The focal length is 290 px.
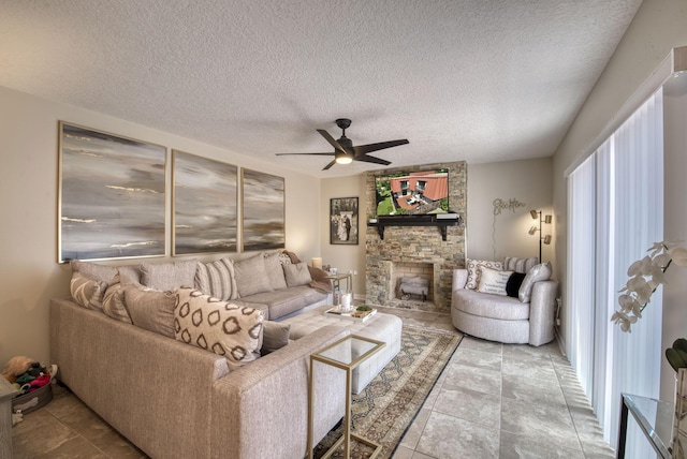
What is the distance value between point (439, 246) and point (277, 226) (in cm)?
289

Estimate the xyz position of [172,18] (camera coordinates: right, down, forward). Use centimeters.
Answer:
(-96, -118, 162)

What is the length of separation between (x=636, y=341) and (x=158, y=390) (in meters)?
2.50

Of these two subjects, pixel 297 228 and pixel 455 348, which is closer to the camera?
pixel 455 348

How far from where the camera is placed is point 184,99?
2.63 m

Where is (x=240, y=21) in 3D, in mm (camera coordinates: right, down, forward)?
(-585, -1186, 1647)

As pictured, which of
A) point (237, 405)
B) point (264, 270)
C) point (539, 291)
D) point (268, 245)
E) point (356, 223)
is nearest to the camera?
point (237, 405)

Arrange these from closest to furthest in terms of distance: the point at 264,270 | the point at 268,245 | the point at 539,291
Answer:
the point at 539,291 < the point at 264,270 < the point at 268,245

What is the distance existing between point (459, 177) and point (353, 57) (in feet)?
11.5

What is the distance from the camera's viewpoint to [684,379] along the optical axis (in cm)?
78

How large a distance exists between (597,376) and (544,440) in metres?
0.64

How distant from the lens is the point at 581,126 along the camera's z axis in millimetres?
2676

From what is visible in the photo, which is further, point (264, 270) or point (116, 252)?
point (264, 270)

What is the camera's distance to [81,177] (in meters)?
2.84

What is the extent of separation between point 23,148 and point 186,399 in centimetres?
278

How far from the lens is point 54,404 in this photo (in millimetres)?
2275

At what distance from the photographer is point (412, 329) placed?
4.08 metres

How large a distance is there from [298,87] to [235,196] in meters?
2.51

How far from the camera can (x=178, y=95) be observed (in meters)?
2.56

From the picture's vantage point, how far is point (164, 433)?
1.52 meters

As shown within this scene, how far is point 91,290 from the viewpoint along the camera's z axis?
2193mm

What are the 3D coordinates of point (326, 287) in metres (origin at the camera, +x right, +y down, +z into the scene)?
(-0.27, 0.94, 4.62)

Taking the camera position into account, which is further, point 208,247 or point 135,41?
point 208,247
